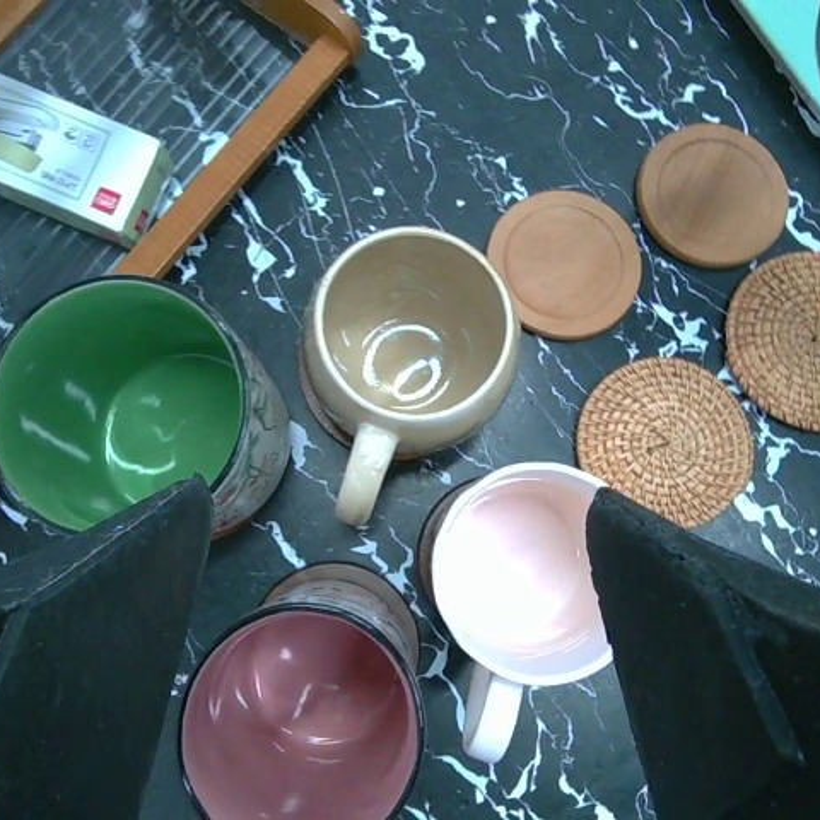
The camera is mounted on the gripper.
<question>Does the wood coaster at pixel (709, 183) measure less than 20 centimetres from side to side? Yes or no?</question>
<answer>yes</answer>
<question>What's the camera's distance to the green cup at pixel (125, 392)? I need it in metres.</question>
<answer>It's about 0.347 metres away.</answer>
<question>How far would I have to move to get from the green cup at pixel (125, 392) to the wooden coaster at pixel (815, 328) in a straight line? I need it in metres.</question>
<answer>About 0.385 metres apart.</answer>
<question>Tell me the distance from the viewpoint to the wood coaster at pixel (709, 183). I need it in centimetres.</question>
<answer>The depth is 39.4 centimetres.</answer>
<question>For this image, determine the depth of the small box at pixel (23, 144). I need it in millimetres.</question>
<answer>349 millimetres or so.</answer>
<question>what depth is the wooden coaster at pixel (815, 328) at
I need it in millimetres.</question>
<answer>I'd estimate 382 millimetres.</answer>
